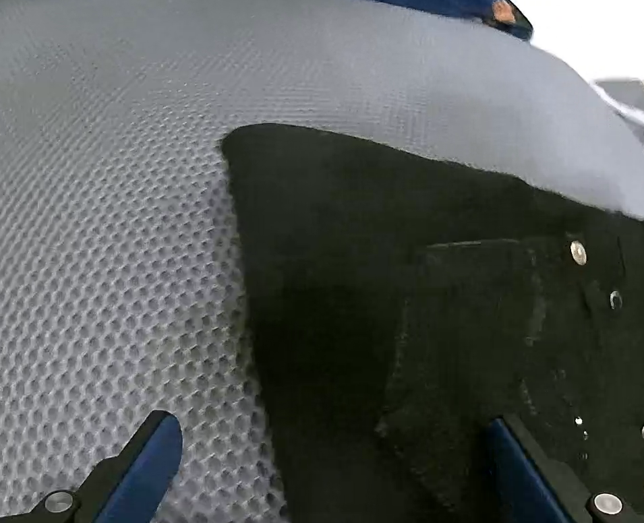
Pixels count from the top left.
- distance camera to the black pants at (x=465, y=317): 15 centimetres
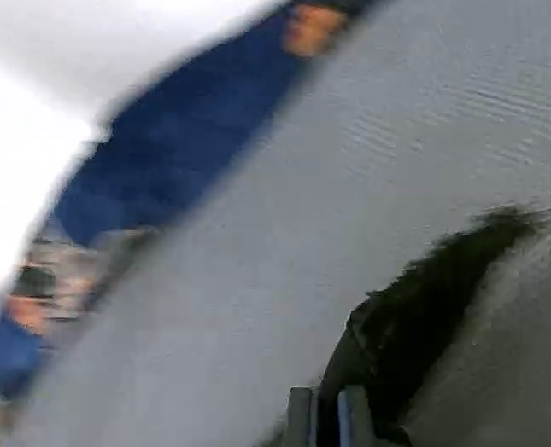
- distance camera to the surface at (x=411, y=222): 30 centimetres
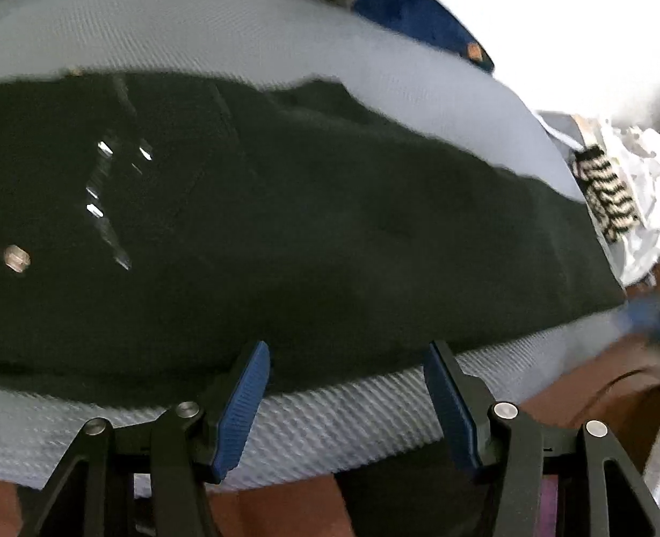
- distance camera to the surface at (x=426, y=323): 19 centimetres
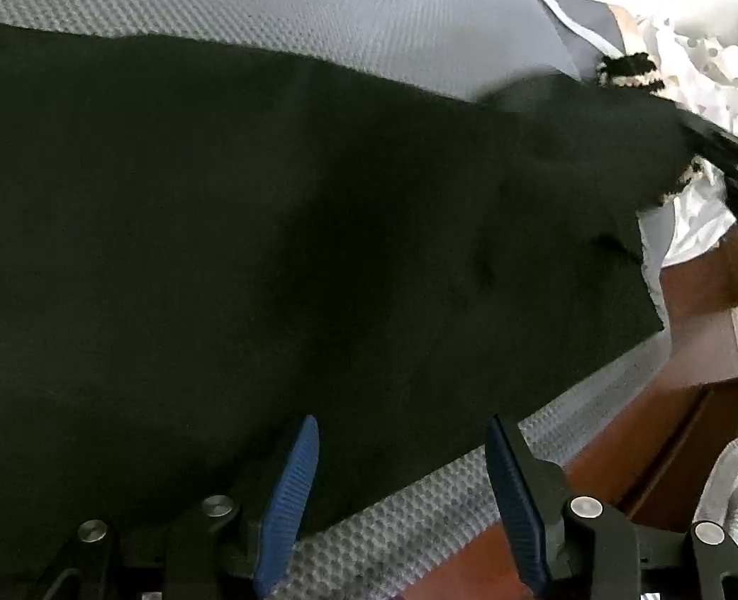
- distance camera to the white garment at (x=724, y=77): 67 centimetres
